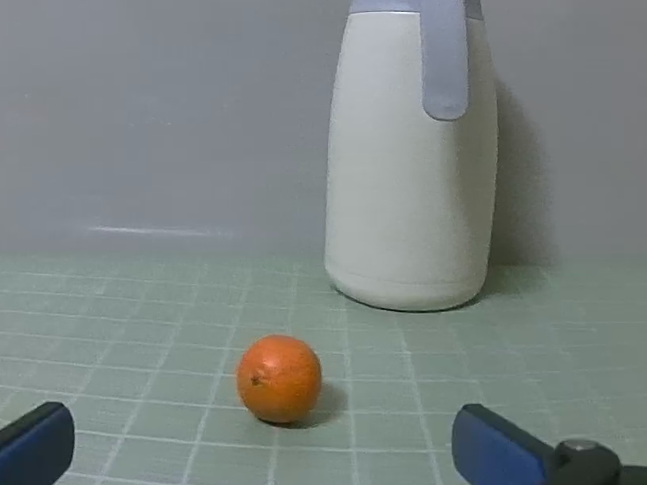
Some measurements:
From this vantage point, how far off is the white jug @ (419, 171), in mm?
384 mm.
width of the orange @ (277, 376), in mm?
40 mm.
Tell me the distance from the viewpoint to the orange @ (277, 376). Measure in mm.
272 mm.
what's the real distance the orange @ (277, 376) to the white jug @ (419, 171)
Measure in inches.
7.4 in.
